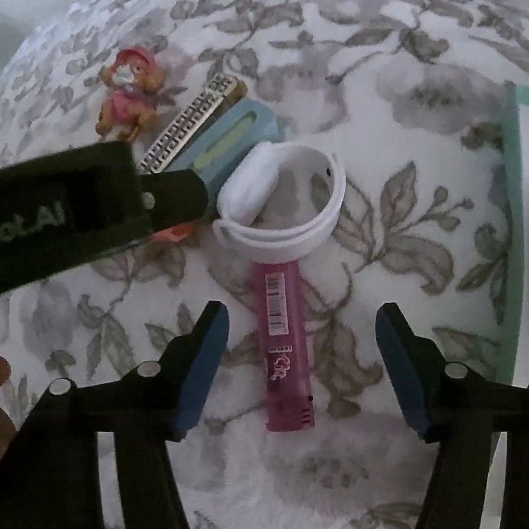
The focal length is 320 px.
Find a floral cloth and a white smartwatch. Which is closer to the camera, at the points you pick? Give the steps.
Floral cloth: at (384, 54), depth ~ 17.7 cm
White smartwatch: at (245, 193), depth ~ 13.1 cm
Depths: 13.1 < 17.7
Closer to the camera: white smartwatch
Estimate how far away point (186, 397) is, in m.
0.071
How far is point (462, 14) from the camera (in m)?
0.182
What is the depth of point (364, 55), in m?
0.180
